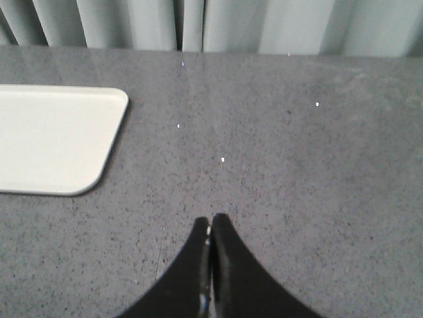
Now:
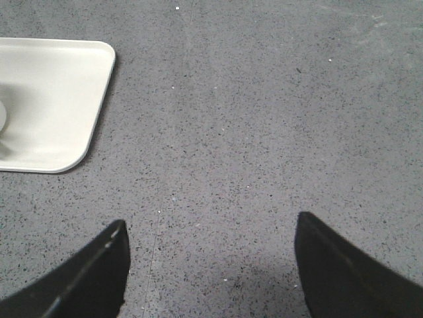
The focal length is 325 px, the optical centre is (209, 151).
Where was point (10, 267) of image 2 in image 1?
[25, 277]
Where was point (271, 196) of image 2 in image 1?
[267, 215]
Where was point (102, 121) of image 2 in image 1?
[115, 153]
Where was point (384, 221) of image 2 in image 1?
[371, 237]
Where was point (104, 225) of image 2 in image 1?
[113, 240]
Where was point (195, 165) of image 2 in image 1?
[197, 189]
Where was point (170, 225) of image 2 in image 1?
[174, 241]
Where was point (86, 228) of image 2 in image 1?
[96, 243]
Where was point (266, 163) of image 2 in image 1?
[261, 188]
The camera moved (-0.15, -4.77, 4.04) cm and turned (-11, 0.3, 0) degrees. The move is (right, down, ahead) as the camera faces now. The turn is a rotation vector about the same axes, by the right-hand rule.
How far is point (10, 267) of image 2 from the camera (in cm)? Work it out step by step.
Match in image 1: (25, 277)
Lens distortion: small
With the camera's turn undone = (25, 277) rotated by (11, -0.3, 0) degrees = (33, 210)
Parallax in y = 210 - 267 = -57 px
Pixels from centre = 210 - 151 = 59 px
Depth = (focal length * move down - pixels from centre * move ahead) / parallax = (325 * (-4.77) - 59 * 4.04) / (-57) = (-1550.25 - 238.36) / (-57) = -1788.61 / (-57) = 31.4 cm
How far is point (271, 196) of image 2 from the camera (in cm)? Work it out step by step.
Match in image 1: (267, 215)
Lens distortion: small
With the camera's turn undone = (267, 215) rotated by (11, -0.3, 0) degrees = (264, 152)
Parallax in y = 152 - 196 = -44 px
Pixels from centre = 152 - 151 = 1 px
Depth = (focal length * move down - pixels from centre * move ahead) / parallax = (325 * (-4.77) - 1 * 4.04) / (-44) = (-1550.25 - 4.04) / (-44) = -1554.29 / (-44) = 35.3 cm
